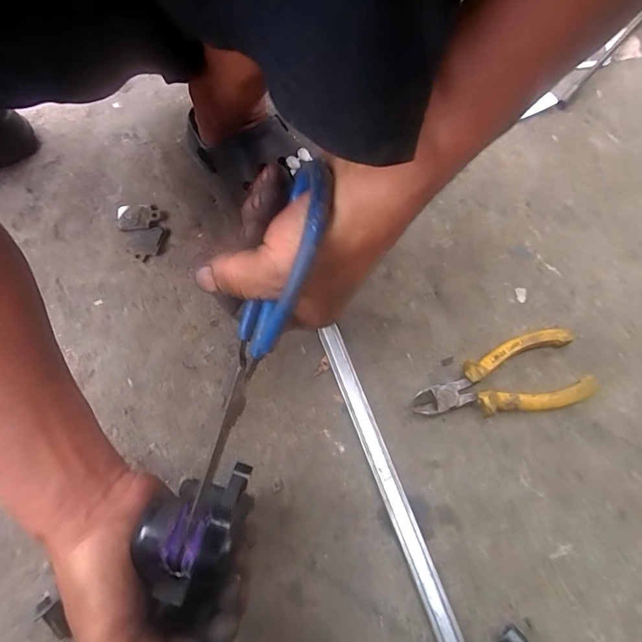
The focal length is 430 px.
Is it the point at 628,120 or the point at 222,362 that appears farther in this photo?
the point at 628,120

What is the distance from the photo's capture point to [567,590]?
29.5 centimetres

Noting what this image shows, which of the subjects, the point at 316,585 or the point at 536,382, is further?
the point at 536,382

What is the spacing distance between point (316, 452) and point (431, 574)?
0.114 meters

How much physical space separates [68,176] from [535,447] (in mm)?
516

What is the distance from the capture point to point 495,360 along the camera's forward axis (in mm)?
345

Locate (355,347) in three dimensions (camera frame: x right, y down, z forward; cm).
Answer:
(3.0, 2.2, 36.5)

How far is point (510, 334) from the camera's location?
0.369 meters

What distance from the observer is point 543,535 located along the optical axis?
30.8cm

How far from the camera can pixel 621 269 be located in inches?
15.72

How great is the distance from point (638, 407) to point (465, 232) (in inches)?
8.10

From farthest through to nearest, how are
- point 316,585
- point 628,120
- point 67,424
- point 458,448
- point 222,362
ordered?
point 628,120 > point 222,362 > point 458,448 > point 316,585 > point 67,424

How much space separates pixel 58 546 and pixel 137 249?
0.877 feet

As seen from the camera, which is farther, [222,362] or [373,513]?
[222,362]

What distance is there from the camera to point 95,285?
1.297 ft

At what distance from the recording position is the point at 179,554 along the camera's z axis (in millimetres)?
233

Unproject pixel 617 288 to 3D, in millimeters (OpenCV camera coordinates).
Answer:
(270, -29, 389)

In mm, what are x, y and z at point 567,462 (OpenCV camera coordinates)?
(188, 108, 327)

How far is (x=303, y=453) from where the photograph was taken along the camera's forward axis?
0.335 m

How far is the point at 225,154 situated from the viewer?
1.199ft

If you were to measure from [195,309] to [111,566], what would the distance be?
0.214 metres

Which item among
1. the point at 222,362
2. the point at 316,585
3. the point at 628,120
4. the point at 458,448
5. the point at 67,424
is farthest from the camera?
the point at 628,120

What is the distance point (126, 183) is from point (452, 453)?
0.409 meters
